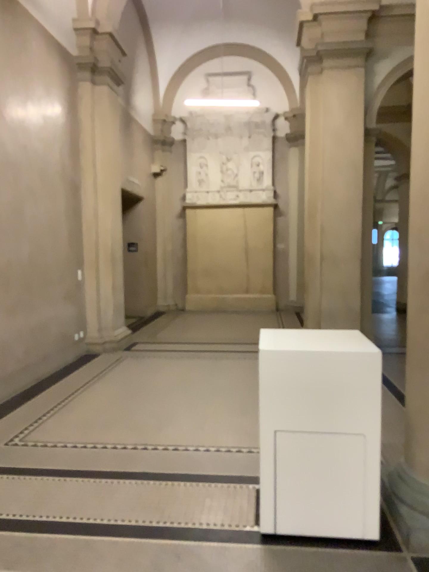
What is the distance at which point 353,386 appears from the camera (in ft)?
7.70

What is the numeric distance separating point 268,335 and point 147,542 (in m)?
1.25

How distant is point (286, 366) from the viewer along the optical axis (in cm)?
237

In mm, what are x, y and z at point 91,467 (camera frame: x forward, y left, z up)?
(3244, 850, -1255)

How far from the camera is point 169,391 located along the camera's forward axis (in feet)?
16.1

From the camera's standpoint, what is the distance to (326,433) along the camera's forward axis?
238 centimetres

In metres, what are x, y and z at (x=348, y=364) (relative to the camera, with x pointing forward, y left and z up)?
(2.34, -0.66, -0.40)

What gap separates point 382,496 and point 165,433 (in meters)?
1.80

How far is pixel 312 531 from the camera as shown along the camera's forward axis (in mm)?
2424

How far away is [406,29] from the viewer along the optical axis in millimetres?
2633

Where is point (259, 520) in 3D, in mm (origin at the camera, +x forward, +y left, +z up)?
(2570, -238, -1286)

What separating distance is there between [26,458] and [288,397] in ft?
6.93

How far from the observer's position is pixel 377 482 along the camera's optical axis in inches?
93.8

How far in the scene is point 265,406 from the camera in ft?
7.86

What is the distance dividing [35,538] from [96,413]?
1.85 m

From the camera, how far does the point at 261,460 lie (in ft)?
7.94
